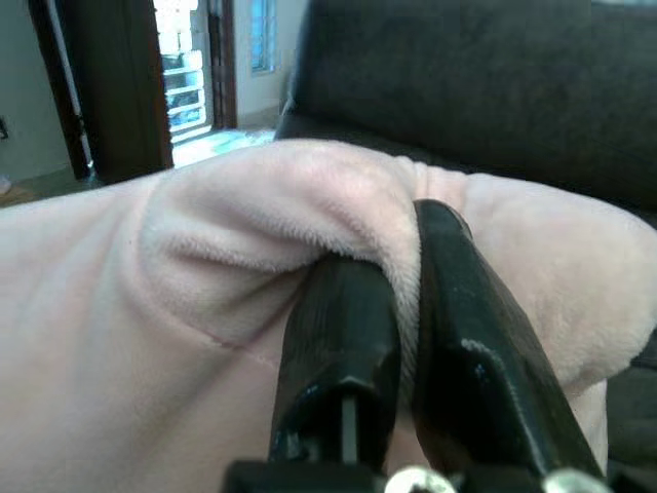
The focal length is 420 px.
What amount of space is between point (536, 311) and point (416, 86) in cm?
51.1

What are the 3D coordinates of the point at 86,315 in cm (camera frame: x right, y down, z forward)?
(-5.5, 1.8, 9.3)

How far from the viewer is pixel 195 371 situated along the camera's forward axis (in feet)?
0.274

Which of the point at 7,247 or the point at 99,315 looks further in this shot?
the point at 7,247

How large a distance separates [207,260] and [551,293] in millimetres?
63

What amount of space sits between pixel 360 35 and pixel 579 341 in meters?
0.566

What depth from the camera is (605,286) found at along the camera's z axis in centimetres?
7.4

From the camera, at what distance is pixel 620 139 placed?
45.7cm

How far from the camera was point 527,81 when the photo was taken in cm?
48.0

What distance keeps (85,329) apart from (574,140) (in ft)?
1.735

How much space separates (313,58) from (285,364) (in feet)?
2.016

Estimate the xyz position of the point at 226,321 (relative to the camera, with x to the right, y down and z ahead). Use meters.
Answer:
(-0.020, 0.017, 0.081)

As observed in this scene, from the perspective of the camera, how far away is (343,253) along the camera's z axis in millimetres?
66

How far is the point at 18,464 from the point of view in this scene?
89 millimetres

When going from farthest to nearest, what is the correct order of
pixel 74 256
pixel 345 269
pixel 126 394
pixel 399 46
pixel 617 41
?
pixel 399 46 > pixel 617 41 > pixel 74 256 > pixel 126 394 > pixel 345 269

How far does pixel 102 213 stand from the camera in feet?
0.355

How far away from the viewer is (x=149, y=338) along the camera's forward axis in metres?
0.082

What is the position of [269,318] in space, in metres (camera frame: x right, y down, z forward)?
(-0.012, 0.016, 0.081)

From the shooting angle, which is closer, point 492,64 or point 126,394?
point 126,394

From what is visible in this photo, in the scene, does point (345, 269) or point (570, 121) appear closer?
point (345, 269)

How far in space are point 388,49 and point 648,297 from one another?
535 mm

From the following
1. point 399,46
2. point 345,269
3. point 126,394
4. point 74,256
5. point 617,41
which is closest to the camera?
point 345,269

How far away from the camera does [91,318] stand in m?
0.091
